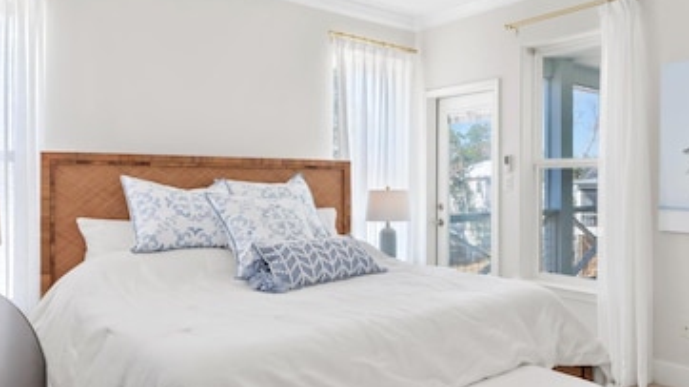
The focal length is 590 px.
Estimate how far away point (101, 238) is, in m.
3.250
